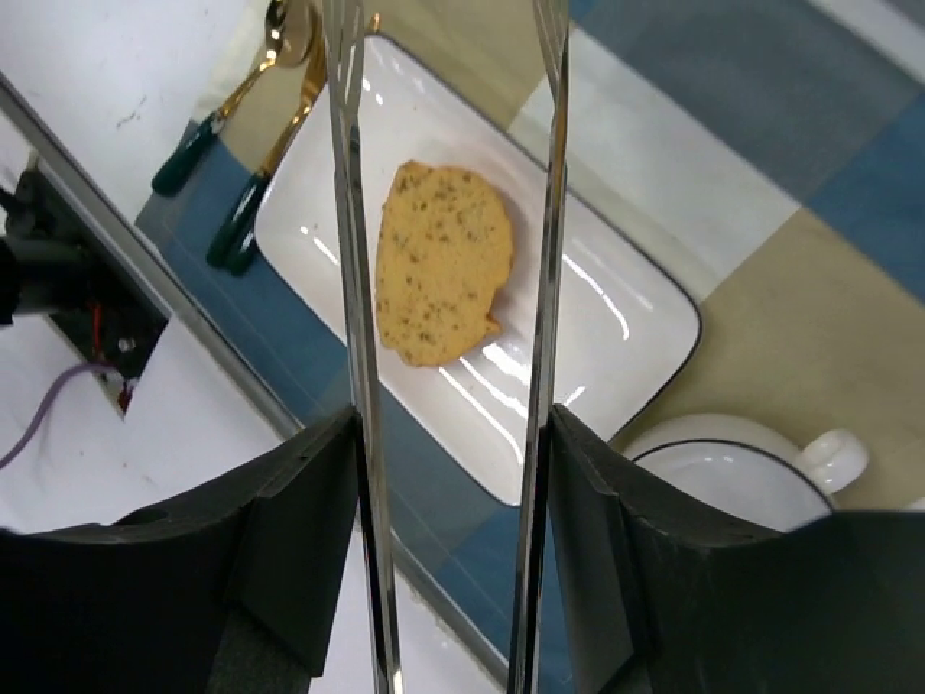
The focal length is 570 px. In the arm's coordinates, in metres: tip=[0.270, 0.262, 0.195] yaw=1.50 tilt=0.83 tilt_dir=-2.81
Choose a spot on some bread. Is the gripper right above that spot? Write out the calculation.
Bread: pixel (444, 253)
Where the gripper would land: (592, 344)
Offset right in the picture ≈ -0.077 m
Offset up in the picture ≈ 0.048 m
Picture right, in the arm's axes = (cos(yaw), sin(yaw)) = (cos(1.50), sin(1.50)) = (0.071, 0.997)
Picture up, in the arm's axes = (-sin(yaw), cos(yaw)) = (-0.997, 0.071)
Move = offset right × picture right + offset up × picture up = -0.077 × (0.071, 0.997) + 0.048 × (-0.997, 0.071) = (-0.053, -0.073) m
Target = tip + move = (0.270, 0.262) + (-0.053, -0.073) = (0.217, 0.189) m
Distance to move = √((-0.053)² + (-0.073)²) = 0.090 m
Lined up (within 0.02 m)? 0.090 ≥ 0.02, so no
